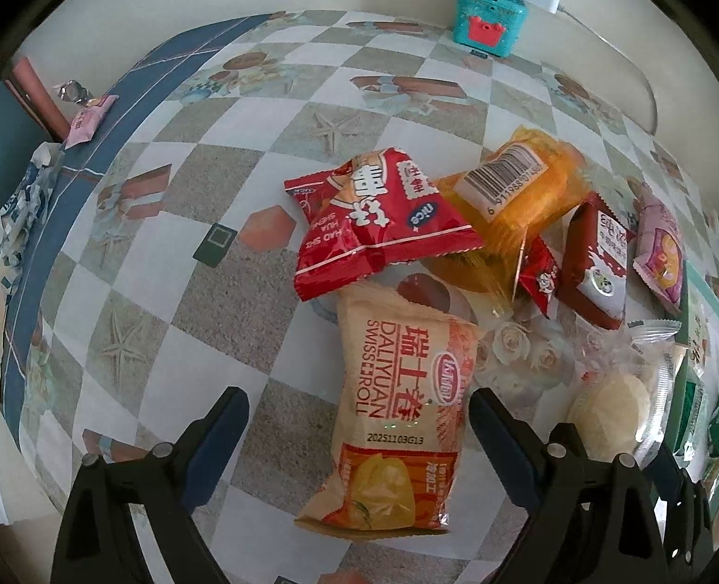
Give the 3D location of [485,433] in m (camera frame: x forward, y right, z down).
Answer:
(0.091, 0.048, 0.052)

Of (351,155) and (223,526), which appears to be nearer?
(223,526)

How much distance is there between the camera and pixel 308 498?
0.356 ft

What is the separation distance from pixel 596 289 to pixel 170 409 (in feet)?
0.77

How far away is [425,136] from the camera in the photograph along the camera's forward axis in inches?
6.80

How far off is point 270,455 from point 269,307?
7.3 centimetres

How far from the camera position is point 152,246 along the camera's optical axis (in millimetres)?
151

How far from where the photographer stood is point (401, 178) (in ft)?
0.36

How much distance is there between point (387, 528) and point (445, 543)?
5.6 centimetres

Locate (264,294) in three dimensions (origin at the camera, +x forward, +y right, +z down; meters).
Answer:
(0.140, -0.048, 0.001)

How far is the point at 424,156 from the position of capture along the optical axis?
16.7cm

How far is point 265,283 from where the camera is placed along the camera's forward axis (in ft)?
0.46

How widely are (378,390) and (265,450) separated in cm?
6.9

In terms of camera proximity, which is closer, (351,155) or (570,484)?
(570,484)

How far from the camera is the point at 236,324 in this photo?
0.443 feet

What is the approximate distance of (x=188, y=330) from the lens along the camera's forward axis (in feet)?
0.44

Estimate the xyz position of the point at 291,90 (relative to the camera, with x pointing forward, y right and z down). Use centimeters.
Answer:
(19.4, -5.6, -17.1)

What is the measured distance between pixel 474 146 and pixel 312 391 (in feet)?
0.61

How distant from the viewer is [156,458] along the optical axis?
2.23 inches

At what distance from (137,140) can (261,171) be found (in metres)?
0.17

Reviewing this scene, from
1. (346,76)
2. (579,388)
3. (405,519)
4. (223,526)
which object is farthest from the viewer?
(346,76)

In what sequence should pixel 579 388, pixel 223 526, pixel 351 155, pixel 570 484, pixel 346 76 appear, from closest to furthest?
pixel 570 484 → pixel 223 526 → pixel 579 388 → pixel 351 155 → pixel 346 76
